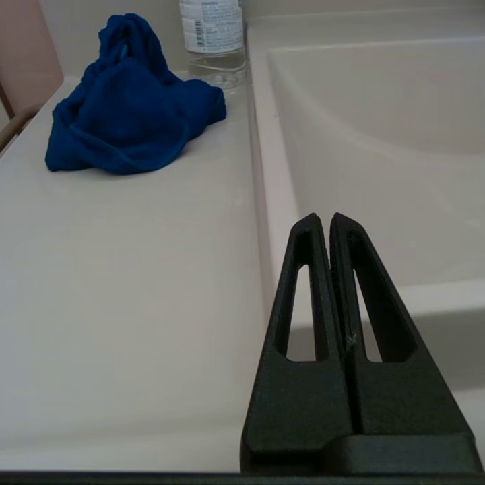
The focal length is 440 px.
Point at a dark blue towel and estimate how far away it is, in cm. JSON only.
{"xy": [128, 118], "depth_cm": 34.6}
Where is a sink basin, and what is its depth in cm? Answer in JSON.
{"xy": [404, 118], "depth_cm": 45.4}
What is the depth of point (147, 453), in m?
0.182
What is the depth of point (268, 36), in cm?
45.6
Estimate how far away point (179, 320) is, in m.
0.234
